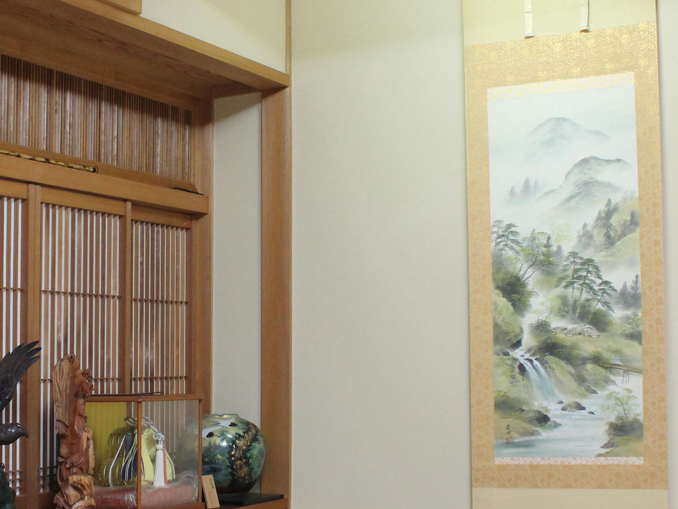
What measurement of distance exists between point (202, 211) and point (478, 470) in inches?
70.8

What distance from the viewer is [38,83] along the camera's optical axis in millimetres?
4393

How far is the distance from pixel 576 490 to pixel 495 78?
1818 mm

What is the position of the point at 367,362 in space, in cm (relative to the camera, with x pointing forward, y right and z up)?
(506, 13, -50)

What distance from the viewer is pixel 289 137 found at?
17.4 ft

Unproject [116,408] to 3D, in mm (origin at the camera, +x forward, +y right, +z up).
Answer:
(4197, -876, -608)

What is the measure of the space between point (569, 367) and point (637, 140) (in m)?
0.99

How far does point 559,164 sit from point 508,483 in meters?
1.39

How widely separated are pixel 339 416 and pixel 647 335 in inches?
55.8

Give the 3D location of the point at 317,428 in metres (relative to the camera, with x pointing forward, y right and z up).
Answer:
(5.12, -0.10, -0.83)

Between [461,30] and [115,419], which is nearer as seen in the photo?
[115,419]

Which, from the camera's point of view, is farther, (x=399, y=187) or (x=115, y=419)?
(x=399, y=187)

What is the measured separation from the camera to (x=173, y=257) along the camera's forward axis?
5.16 meters

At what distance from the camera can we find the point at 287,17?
17.8ft

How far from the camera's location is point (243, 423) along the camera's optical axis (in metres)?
4.95

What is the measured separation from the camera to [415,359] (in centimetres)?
498

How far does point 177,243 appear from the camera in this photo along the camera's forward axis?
17.1 feet

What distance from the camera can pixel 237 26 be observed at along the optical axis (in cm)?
497

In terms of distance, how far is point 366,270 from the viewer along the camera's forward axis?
512 centimetres

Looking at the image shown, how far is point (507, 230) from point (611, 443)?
1.00 metres

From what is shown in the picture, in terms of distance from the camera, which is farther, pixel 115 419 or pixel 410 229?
pixel 410 229
